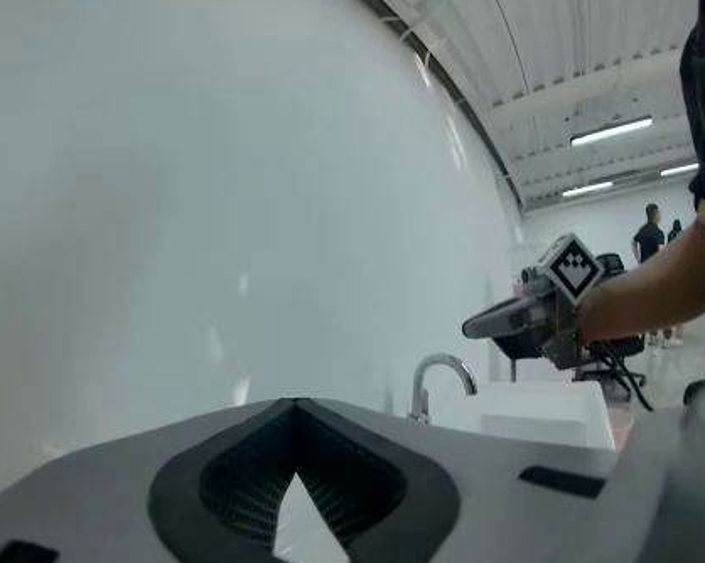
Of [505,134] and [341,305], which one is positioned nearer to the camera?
[341,305]

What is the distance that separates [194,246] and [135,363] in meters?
0.214

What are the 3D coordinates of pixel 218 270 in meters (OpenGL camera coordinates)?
(-0.233, 0.019, -0.401)

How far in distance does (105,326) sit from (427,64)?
2359mm

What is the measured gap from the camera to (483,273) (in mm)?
1653

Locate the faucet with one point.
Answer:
(420, 390)

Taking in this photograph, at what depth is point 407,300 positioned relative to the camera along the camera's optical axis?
0.852m

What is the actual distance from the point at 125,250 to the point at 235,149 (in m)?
0.310

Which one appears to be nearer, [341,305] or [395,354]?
[341,305]

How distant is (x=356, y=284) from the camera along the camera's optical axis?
0.674 meters

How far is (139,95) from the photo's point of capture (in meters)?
0.305

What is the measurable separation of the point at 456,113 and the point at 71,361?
2938mm

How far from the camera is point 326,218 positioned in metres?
0.628

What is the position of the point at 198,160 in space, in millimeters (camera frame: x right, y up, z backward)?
(-283, 234, -393)

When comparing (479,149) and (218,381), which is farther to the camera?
(479,149)

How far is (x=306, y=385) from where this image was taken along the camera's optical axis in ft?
1.654

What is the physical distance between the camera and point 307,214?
0.583 m

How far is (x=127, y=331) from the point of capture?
0.275 metres
